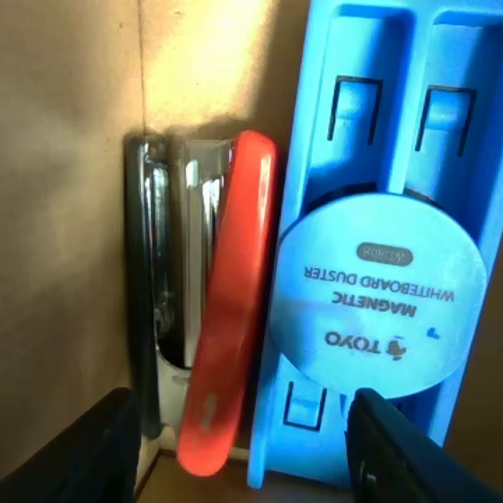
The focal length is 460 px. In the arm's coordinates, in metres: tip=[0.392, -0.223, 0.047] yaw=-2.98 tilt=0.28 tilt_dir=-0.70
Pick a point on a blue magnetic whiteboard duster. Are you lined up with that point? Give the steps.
Blue magnetic whiteboard duster: at (400, 210)
Where the gripper would land: (256, 350)
Offset right in the image ≈ 0.033 m
Offset up in the image ≈ 0.041 m
Image right, in the arm's axes = (cos(yaw), sin(yaw)) = (cos(-2.98), sin(-2.98)) = (-0.987, -0.161)
Image up, in the arm's axes = (-sin(yaw), cos(yaw)) = (0.161, -0.987)
Move = offset right × image right + offset up × image up = 0.033 × (-0.987, -0.161) + 0.041 × (0.161, -0.987) = (-0.026, -0.046) m
Target = tip + move = (0.392, -0.223) + (-0.026, -0.046) = (0.366, -0.269) m
Distance to move = √((-0.026)² + (-0.046)²) = 0.053 m
Lined up (within 0.02 m)? 0.053 ≥ 0.02, so no
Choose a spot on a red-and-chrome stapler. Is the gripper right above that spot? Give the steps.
Red-and-chrome stapler: at (213, 315)
Where the gripper would land: (256, 350)
Offset right in the image ≈ -0.012 m
Offset up in the image ≈ 0.009 m
Image right, in the arm's axes = (cos(yaw), sin(yaw)) = (cos(-2.98), sin(-2.98)) = (-0.987, -0.161)
Image up, in the arm's axes = (-sin(yaw), cos(yaw)) = (0.161, -0.987)
Move = offset right × image right + offset up × image up = -0.012 × (-0.987, -0.161) + 0.009 × (0.161, -0.987) = (0.013, -0.007) m
Target = tip + move = (0.392, -0.223) + (0.013, -0.007) = (0.405, -0.230) m
Distance to move = √(0.013² + (-0.007)²) = 0.015 m
Lined up (within 0.02 m)? 0.015 < 0.02, so yes
